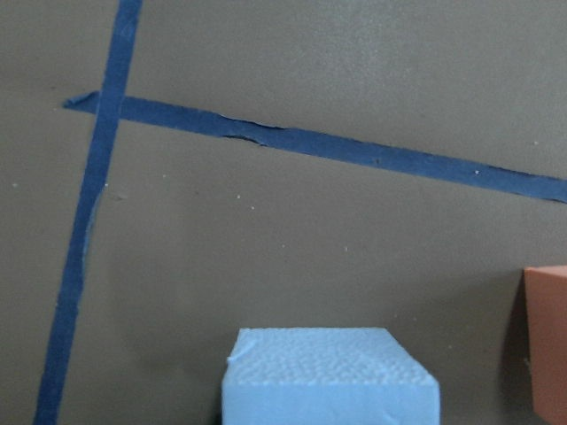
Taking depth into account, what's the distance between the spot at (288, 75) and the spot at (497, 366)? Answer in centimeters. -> 14.8
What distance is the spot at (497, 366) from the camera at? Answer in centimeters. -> 16.8
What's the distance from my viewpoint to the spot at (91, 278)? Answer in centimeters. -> 16.7
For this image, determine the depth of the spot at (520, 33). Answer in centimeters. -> 17.0
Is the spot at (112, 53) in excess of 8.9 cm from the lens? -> Yes
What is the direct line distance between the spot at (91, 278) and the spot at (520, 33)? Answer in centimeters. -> 20.4
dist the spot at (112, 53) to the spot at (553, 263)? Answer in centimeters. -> 20.1
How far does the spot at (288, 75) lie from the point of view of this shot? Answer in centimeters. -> 16.9
